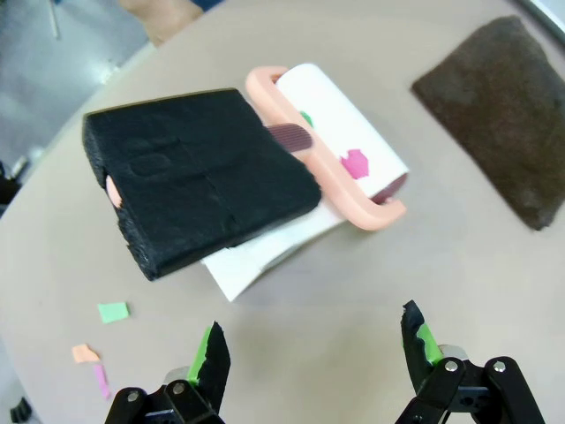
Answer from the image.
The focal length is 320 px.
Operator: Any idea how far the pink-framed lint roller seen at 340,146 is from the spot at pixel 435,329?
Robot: Best guess: 15.5 cm.
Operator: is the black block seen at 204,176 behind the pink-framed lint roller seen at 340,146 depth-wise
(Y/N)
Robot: N
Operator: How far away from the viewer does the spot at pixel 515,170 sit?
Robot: Approximately 21.2 cm.
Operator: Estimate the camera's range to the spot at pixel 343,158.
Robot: 18.6 cm, roughly.
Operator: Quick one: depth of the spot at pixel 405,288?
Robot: Around 22.4 cm.
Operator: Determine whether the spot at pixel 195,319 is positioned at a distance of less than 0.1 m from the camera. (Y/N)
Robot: N
